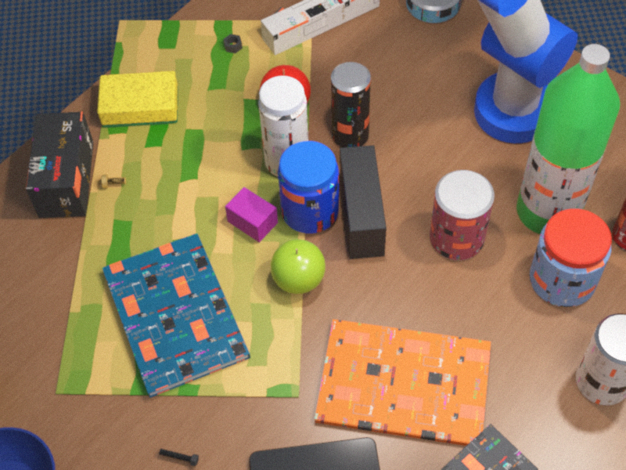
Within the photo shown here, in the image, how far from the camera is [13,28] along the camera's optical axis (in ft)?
8.36

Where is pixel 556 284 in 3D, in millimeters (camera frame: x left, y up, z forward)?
(-304, -62, 1277)

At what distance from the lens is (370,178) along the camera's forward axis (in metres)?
1.35

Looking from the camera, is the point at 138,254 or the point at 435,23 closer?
the point at 138,254

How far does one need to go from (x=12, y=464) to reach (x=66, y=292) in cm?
23.8

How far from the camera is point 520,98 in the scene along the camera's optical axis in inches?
55.58

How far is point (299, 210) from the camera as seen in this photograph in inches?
52.63

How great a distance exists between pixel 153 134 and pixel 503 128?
1.644 feet

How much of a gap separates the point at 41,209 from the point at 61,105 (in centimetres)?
107.7

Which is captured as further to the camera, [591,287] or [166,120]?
[166,120]

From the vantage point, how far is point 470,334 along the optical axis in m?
1.30

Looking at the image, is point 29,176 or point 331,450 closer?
point 331,450

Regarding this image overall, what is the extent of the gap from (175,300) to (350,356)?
0.784 feet

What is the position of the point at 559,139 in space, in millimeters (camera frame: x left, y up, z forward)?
(-292, 113, 1213)

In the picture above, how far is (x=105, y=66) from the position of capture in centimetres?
247.4

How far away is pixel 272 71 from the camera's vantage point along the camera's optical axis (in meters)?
1.46

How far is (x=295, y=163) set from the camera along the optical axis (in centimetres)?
131.1
